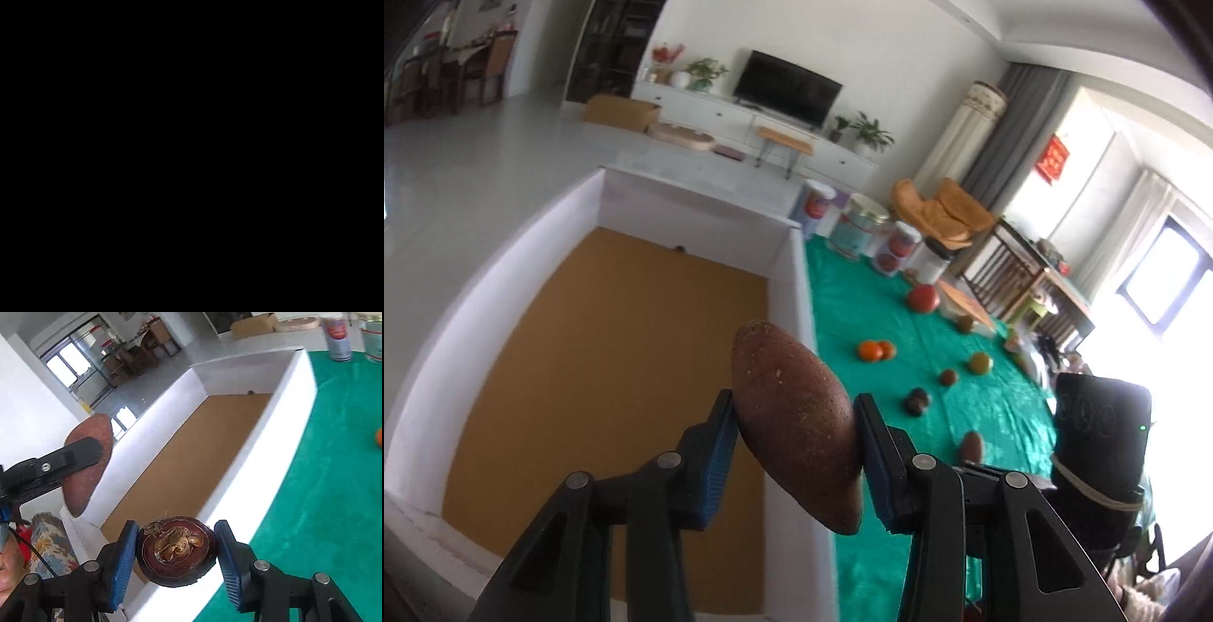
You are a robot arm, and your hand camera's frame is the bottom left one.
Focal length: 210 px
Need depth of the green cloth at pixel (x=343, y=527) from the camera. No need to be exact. Approx. 18 cm
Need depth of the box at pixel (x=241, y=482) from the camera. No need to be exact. Approx. 20 cm
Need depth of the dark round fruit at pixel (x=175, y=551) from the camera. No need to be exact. Approx. 10 cm
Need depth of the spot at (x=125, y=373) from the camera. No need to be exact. Approx. 451 cm
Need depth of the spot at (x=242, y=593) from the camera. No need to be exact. Approx. 7 cm
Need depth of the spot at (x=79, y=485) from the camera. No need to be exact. Approx. 12 cm
